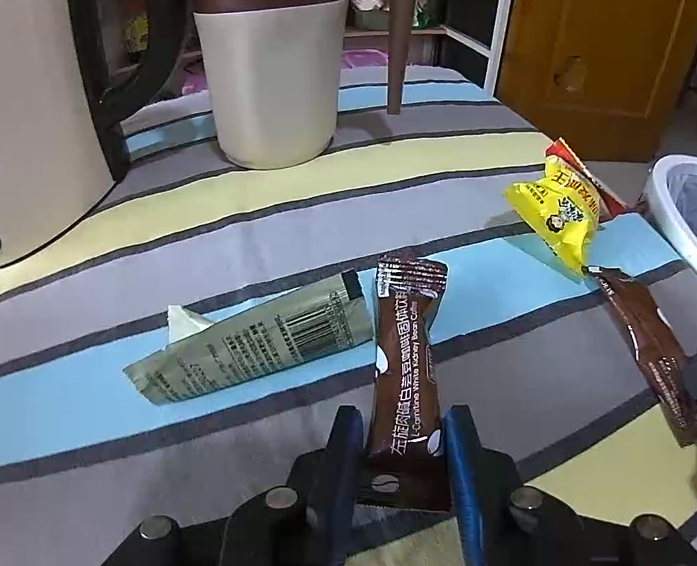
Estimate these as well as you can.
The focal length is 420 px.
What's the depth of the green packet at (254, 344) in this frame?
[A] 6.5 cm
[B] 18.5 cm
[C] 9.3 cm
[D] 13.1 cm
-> D
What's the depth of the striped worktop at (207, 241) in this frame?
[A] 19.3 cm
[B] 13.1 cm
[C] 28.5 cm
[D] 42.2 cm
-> A
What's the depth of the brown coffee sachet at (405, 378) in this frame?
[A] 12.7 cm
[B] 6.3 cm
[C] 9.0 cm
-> A
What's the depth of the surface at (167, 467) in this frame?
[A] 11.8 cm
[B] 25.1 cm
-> A
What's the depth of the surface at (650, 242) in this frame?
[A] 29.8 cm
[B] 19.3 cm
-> B
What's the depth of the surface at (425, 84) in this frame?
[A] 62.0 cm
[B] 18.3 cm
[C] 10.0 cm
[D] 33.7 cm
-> D
